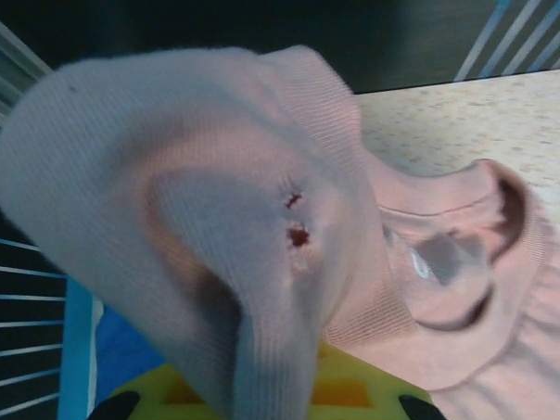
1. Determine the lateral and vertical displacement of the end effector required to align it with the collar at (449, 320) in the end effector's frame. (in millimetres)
Right by 113 mm, down by 84 mm.
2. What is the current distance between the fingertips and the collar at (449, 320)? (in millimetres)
177 mm.
